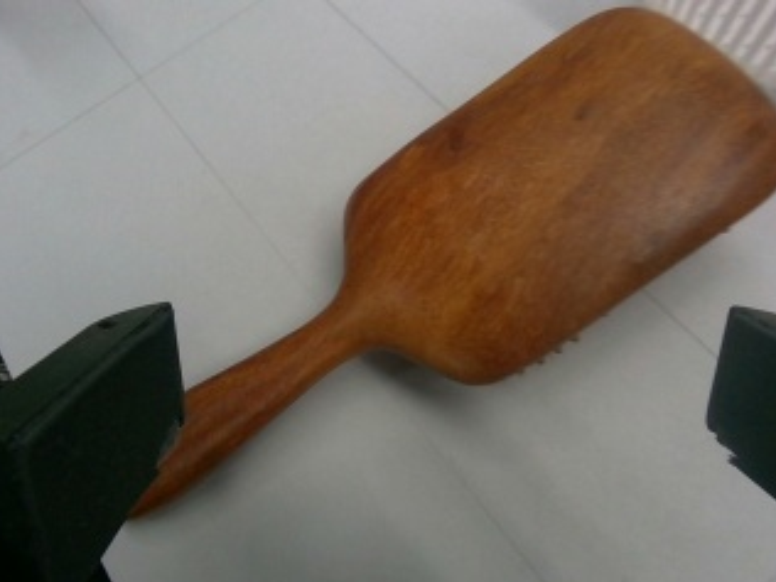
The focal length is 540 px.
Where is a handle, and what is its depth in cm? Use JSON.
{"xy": [241, 399], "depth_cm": 16.7}
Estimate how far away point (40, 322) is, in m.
0.208
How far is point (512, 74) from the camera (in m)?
0.175
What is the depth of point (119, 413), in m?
0.072
